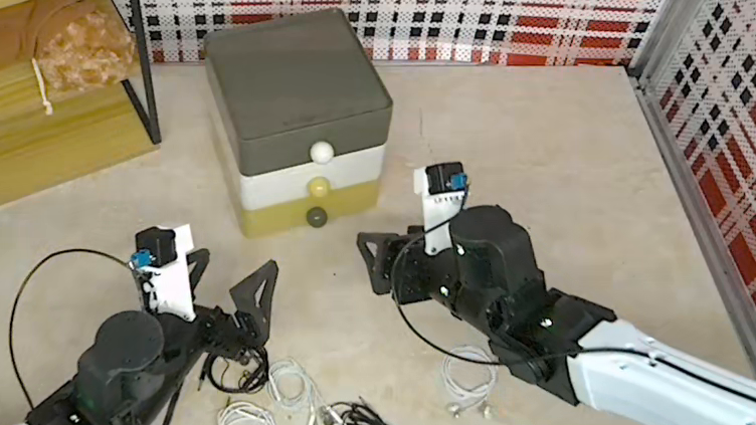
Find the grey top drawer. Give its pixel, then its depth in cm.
(296, 87), 92.4 cm
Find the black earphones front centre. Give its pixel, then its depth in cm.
(357, 418), 86.6 cm
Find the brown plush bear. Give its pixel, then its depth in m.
(78, 43), 0.900 m
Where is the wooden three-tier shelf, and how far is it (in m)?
(9, 52), 0.917 m
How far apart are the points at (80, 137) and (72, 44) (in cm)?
26.6
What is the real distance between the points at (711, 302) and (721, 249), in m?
0.13
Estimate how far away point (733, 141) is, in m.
1.06
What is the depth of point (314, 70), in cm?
94.3
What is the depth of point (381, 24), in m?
1.24
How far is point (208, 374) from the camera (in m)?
0.90
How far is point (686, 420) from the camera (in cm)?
51.5
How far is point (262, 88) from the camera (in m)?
0.93
